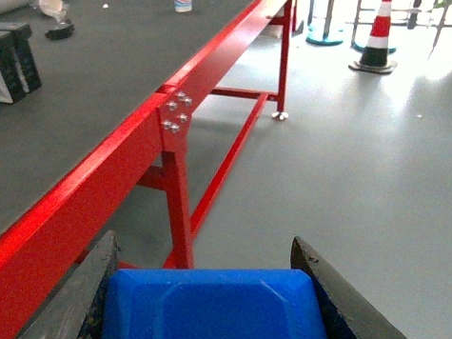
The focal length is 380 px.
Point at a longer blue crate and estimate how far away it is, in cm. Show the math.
Position in the image: (178, 324)
Edge pixels: (104, 325), (322, 325)
Size in the image = 322 - 104 = 218 px
Actual size ≈ 3.8 cm
Depth = focal length · actual size / size in the image = 380 · 3.8 / 218 = 6.6 cm
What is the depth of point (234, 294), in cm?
7.1
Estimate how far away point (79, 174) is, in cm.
52.4
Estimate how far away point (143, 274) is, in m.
0.08
